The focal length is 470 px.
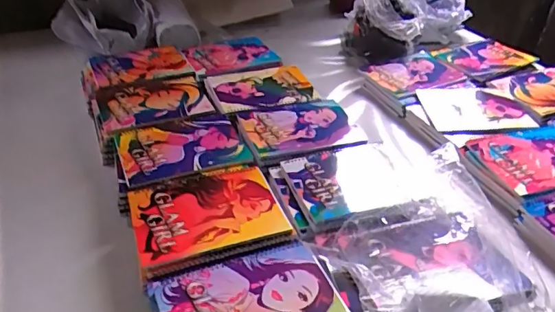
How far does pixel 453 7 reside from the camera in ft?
4.207

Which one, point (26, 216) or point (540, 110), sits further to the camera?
point (540, 110)

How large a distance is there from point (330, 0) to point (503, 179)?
0.886 meters

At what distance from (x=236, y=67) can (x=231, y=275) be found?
1.833 feet

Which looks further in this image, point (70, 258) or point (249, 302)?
point (70, 258)

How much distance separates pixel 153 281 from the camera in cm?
56.7

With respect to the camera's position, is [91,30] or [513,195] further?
[91,30]

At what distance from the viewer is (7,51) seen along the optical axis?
1.185m

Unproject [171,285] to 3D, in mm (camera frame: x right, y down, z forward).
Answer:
(-125, 153, 559)

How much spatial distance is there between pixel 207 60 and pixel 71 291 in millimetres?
544

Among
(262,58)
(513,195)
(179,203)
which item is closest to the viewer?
(179,203)

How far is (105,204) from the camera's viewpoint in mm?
742

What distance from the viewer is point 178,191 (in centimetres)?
68.8

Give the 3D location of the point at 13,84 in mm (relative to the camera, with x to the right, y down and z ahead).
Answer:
(-668, -180, 1199)

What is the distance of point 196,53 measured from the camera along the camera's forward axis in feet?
3.414

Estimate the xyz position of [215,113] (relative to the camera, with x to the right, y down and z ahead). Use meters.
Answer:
(-0.113, -0.077, 0.865)

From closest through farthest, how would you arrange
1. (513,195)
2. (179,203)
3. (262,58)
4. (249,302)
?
(249,302) < (179,203) < (513,195) < (262,58)

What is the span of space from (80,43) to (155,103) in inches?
14.29

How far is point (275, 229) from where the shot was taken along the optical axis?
0.635 m

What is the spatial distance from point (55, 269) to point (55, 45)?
65.6 centimetres

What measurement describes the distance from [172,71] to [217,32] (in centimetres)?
25.4

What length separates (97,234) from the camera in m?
0.705

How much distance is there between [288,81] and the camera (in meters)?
0.953
